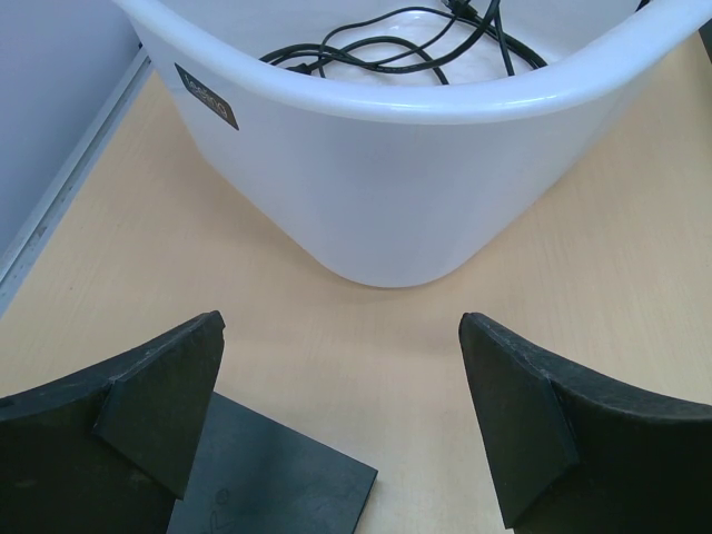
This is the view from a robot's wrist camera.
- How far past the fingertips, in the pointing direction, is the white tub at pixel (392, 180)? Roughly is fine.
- About 4 cm
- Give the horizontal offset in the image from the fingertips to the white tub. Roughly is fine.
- Right: 2 cm
